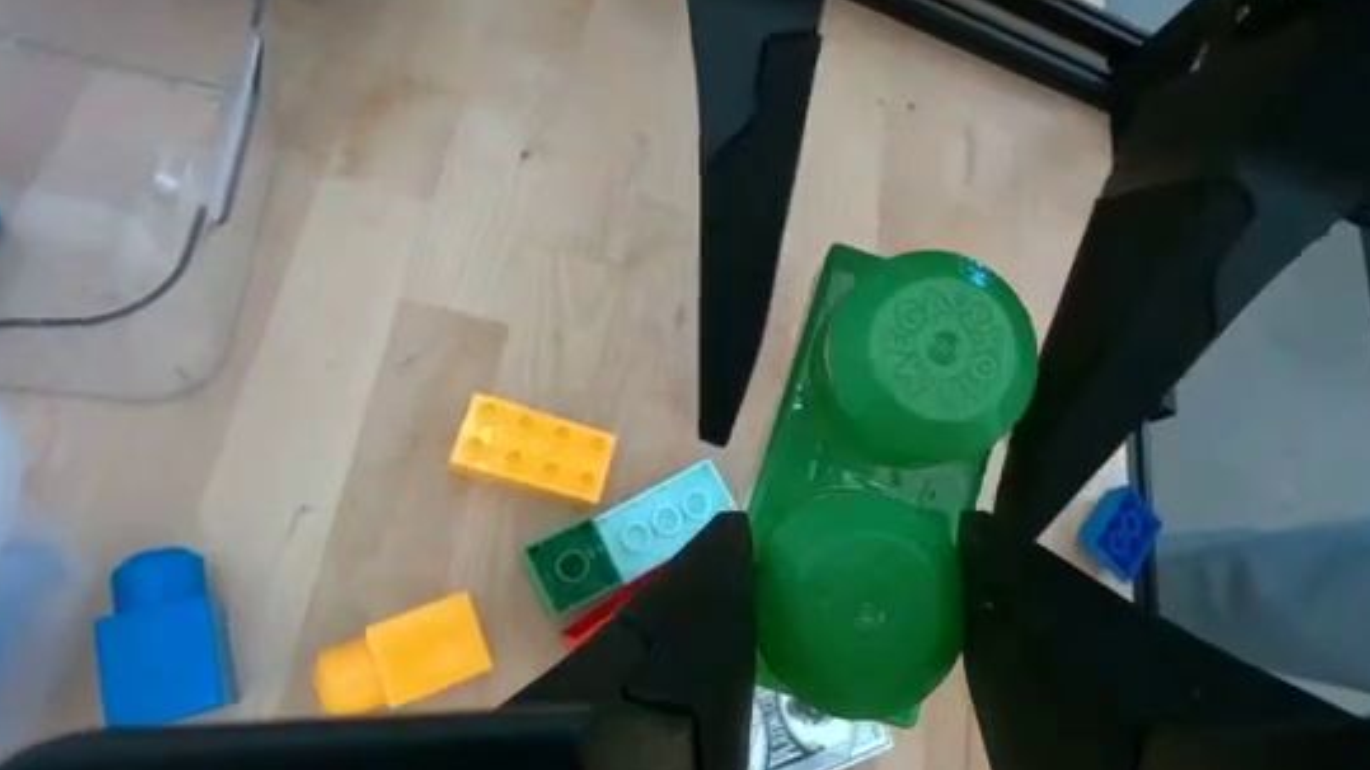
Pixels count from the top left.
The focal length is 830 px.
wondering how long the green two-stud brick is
roughly 0.057 metres

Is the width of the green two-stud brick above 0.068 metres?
no

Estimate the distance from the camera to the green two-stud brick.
roughly 0.097 metres

